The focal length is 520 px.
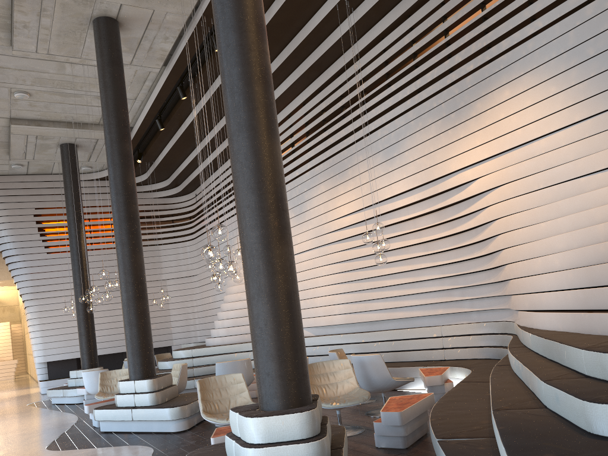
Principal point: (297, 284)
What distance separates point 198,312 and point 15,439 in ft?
25.8

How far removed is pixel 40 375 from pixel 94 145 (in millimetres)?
7051

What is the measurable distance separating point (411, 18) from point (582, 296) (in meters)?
4.71

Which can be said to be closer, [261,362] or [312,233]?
[261,362]

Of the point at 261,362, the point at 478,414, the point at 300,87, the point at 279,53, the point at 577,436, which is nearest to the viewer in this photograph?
the point at 577,436

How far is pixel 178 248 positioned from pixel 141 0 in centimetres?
889

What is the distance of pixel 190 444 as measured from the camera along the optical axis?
6.08 meters

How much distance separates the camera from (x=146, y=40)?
8418mm

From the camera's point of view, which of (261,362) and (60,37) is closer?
(261,362)

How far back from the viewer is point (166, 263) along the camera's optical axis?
1564 cm

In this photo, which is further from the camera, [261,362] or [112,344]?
[112,344]

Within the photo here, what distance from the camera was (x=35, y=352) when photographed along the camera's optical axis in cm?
1487

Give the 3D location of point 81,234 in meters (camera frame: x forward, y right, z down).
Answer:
(12.22, -5.06, -1.16)

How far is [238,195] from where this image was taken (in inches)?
144

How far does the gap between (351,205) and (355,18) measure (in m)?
2.73

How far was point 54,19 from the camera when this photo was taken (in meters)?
7.58

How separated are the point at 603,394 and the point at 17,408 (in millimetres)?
12447

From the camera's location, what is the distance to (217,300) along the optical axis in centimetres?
1409

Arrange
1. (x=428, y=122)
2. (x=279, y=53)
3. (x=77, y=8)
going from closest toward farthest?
(x=428, y=122) < (x=77, y=8) < (x=279, y=53)

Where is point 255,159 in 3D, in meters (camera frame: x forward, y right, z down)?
(3.61, -0.30, -0.86)

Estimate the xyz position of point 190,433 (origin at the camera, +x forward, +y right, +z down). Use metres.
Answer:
(6.75, -1.39, 1.91)

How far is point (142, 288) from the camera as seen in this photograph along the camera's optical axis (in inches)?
295

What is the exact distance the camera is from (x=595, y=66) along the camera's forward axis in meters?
4.96
